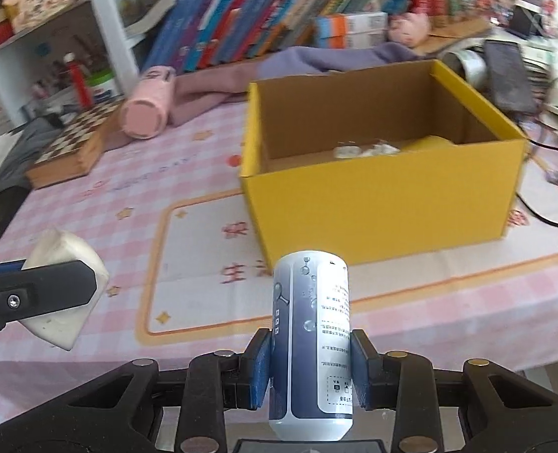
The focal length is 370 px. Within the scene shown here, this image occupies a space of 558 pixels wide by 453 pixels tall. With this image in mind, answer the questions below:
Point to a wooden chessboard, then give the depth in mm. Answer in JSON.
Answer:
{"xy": [71, 147], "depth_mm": 619}

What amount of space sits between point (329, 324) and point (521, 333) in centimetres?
28.3

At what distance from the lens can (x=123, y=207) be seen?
50.9 centimetres

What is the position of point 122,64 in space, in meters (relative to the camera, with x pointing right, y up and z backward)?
(-0.342, 0.353, -0.703)

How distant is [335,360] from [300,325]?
18 mm

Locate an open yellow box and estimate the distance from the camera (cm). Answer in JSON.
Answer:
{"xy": [385, 207], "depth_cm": 30.9}

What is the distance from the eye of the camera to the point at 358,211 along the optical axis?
30.9 cm

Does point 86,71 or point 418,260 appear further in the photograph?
point 86,71

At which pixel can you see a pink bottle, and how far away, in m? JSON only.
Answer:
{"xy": [149, 104], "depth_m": 0.613}

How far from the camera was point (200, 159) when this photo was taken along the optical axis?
563 millimetres

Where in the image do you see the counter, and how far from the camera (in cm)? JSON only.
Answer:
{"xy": [470, 277], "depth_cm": 31.3}

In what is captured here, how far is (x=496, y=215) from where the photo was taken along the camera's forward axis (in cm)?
31.7

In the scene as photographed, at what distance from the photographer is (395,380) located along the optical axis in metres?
0.090

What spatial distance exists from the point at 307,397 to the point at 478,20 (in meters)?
0.819

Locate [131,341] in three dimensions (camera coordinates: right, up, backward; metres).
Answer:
(-0.147, -0.110, -0.335)

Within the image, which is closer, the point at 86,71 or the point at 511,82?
the point at 511,82

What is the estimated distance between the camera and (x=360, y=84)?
0.447m

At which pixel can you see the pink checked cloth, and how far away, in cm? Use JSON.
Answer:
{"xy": [71, 212], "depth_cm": 54.0}

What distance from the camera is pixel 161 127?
0.652m

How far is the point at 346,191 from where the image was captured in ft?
0.968

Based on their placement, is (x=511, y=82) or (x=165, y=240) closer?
(x=165, y=240)

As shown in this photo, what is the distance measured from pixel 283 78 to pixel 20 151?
0.602 metres

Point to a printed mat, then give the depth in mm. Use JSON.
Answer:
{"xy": [201, 277], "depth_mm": 379}
